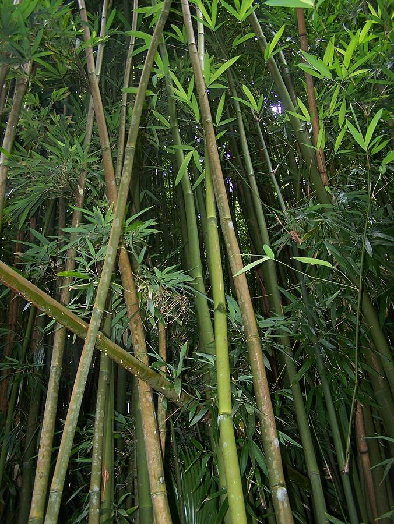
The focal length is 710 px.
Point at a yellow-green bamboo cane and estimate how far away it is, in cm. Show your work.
Location: (61, 330)
Edge pixels: (37, 521), (106, 0)
Size in the image = sqrt((106 - 37)^2 + (521 - 0)^2) = 526 px
True size: about 320.7 cm
Distance from the camera = focal length * true size / size in the image = 710 * 320.7 / 526 = 432.9 cm
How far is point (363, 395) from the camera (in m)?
4.62
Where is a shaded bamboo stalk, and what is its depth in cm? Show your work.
Location: (192, 233)
Edge pixels: (164, 49), (208, 351)
Size in the image = sqrt((208 - 164)^2 + (351 - 49)^2) = 305 px
True size: about 195.5 cm
Distance from the camera = focal length * true size / size in the image = 710 * 195.5 / 305 = 455.1 cm
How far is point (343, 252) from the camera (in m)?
4.42
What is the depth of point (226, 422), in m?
3.52
